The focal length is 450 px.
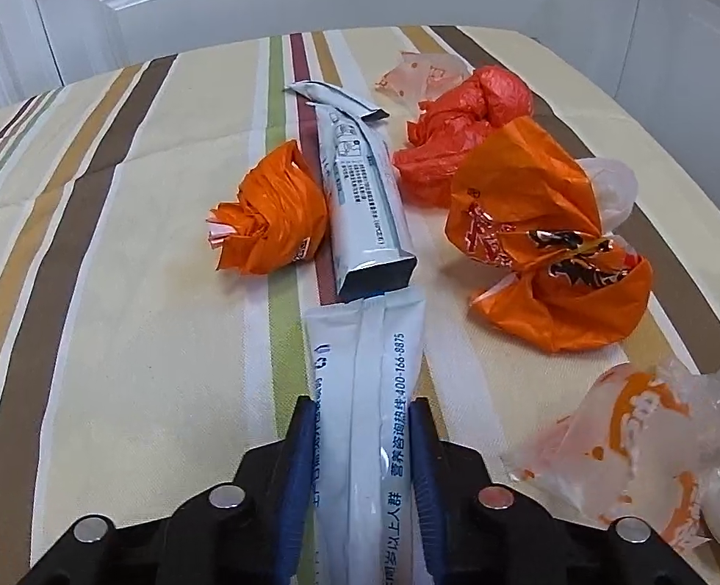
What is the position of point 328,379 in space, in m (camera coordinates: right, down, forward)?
(-0.009, 0.024, 0.124)

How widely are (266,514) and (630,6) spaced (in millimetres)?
779

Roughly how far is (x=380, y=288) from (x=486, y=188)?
0.176 feet

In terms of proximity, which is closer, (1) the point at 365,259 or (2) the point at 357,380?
(2) the point at 357,380

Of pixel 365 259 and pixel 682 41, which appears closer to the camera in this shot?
pixel 365 259

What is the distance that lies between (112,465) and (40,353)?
0.233ft

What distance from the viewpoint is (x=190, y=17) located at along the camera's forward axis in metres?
0.450

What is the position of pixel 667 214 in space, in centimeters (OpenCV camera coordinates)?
(16.8, -4.4, 20.4)

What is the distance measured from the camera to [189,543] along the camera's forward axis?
6.3cm

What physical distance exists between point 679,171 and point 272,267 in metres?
0.258

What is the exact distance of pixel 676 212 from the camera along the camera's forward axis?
0.675ft

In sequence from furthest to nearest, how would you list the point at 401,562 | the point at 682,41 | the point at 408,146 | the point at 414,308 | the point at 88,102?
the point at 682,41
the point at 88,102
the point at 408,146
the point at 414,308
the point at 401,562

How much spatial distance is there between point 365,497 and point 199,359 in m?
0.087

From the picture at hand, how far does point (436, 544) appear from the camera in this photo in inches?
2.76

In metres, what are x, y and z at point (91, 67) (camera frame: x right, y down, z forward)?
(-0.345, -0.290, 0.456)

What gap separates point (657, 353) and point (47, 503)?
0.235 meters

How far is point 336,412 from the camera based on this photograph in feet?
0.385

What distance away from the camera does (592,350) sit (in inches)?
6.02

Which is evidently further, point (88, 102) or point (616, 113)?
point (88, 102)

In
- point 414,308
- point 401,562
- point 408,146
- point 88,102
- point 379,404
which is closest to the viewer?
point 401,562

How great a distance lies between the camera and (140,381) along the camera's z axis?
0.503ft

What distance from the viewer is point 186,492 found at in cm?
12.6

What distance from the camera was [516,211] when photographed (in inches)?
5.34
